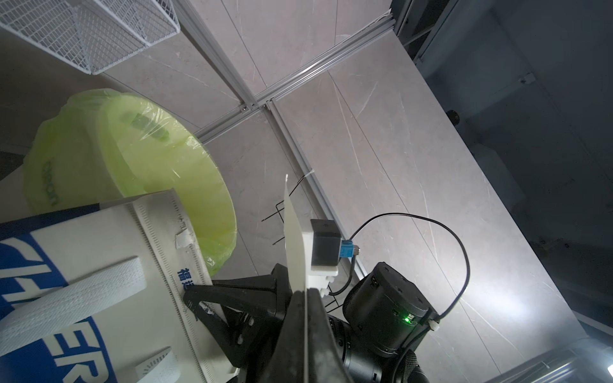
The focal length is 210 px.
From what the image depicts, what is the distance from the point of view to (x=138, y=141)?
36.4cm

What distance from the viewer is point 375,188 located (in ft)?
2.236

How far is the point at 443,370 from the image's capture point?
0.614 metres

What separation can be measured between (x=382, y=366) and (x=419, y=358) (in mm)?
571

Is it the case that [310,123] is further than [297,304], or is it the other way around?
[310,123]

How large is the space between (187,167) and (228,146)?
31.3 cm

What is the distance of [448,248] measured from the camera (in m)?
0.641

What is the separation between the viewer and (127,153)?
1.184 ft

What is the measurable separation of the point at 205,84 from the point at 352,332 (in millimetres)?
589

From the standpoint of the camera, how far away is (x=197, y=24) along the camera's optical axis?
393mm

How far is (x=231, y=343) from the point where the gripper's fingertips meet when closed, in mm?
143

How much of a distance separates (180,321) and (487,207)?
790mm

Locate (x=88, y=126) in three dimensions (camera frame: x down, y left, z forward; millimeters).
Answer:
(-54, 222, 218)

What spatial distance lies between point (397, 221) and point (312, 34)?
1.878 ft

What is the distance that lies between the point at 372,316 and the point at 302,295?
5.74 inches

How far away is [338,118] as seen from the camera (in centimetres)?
71.5

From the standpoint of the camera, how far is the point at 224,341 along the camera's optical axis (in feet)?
0.628

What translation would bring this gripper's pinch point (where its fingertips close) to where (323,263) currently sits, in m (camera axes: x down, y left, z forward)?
(0.013, -0.015, 0.087)

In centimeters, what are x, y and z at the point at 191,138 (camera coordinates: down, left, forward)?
(-8.4, 23.1, 43.4)

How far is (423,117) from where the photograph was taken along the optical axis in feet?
2.242

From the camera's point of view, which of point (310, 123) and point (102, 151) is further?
point (310, 123)

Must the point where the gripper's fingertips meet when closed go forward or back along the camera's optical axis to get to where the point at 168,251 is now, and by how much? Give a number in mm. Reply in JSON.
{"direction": "forward", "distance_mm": 86}

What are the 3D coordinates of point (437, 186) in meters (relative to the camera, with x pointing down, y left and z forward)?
(0.009, -0.406, 0.660)

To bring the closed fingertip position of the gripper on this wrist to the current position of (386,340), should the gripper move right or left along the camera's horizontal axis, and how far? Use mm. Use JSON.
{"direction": "right", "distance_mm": 76}

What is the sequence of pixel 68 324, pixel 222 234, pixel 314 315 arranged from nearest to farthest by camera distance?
pixel 314 315
pixel 68 324
pixel 222 234

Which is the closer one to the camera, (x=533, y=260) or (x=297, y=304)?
(x=297, y=304)

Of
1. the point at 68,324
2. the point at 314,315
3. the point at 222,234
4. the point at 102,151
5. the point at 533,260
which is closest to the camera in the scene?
the point at 314,315
